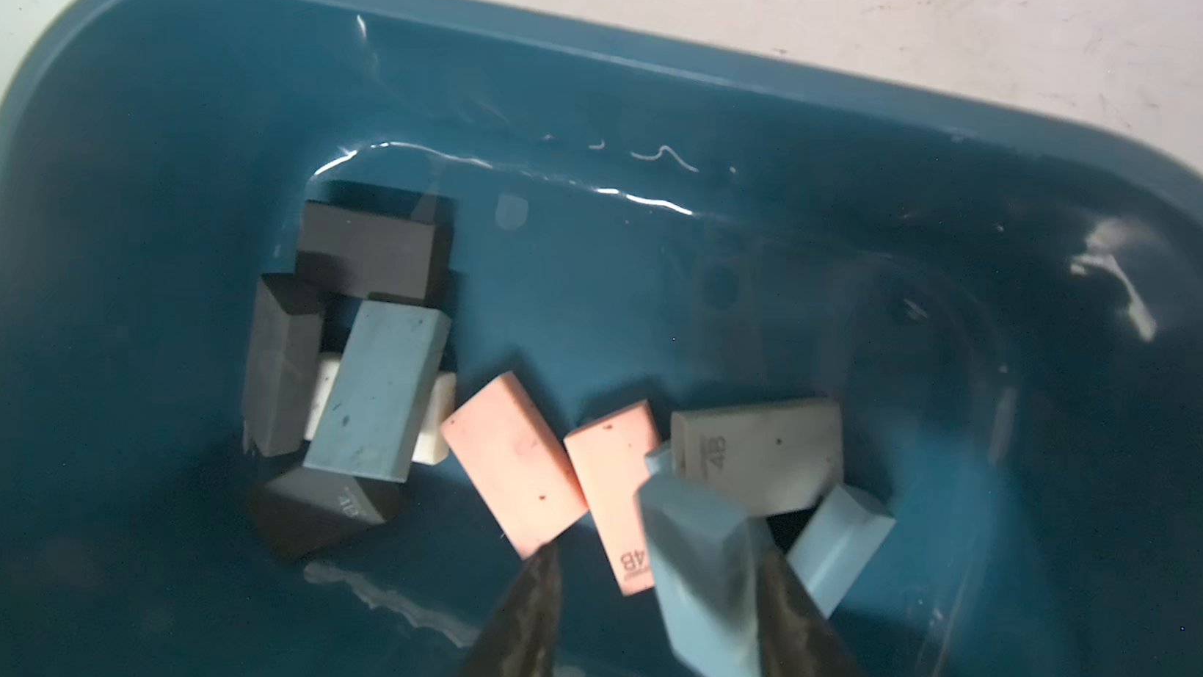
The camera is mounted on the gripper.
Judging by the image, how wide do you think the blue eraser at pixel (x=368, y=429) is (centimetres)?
Around 2.6 cm
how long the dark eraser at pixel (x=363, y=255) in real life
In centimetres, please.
Around 4.6 cm
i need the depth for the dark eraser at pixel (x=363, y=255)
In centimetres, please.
Around 14.7 cm
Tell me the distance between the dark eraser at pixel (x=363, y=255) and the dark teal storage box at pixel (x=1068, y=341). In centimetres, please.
Around 18.2 cm
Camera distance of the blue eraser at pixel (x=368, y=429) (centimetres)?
Around 13.0 cm
